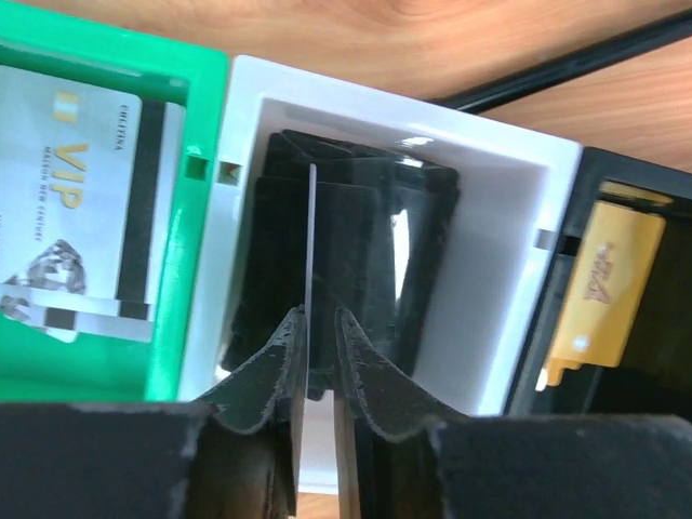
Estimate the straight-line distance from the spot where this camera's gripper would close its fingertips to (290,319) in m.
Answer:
0.019

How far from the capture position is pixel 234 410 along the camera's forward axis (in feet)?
0.238

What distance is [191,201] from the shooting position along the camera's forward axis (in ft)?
0.468

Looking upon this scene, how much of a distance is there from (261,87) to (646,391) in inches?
9.62

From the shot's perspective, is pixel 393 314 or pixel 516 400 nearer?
pixel 516 400

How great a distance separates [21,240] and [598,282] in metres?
0.276

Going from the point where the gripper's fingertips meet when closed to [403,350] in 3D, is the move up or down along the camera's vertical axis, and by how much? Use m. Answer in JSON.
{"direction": "down", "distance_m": 0.025}

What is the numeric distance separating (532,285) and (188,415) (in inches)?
6.21

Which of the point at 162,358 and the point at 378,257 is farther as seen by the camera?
the point at 378,257

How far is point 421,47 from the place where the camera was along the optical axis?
0.221 metres

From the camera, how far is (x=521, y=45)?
229 millimetres

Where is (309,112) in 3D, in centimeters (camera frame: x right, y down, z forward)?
(-1.2, -4.8, 15.3)

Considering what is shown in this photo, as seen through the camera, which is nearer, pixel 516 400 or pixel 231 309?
pixel 516 400

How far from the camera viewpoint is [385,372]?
9.4 centimetres

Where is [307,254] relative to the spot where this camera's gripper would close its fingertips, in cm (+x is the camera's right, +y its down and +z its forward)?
(-0.9, -2.1, 5.2)

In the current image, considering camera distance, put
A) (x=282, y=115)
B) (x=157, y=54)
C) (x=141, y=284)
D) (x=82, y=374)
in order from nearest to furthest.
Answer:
(x=157, y=54) → (x=282, y=115) → (x=141, y=284) → (x=82, y=374)

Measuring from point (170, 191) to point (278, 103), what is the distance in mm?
71

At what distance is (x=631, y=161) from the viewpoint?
167 millimetres

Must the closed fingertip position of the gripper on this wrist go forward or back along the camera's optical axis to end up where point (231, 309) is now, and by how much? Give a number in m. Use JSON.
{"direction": "forward", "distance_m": 0.055}

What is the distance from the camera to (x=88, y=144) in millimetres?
181

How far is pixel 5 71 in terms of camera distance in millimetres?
172

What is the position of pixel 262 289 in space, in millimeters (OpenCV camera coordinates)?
(-37, 13, 204)

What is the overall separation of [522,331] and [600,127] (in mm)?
138

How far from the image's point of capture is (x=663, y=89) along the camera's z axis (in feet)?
0.821

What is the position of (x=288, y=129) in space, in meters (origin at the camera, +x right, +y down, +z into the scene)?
(-0.024, -0.055, 0.196)

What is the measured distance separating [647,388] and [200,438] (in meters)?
0.277

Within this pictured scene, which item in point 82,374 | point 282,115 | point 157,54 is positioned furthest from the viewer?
point 82,374
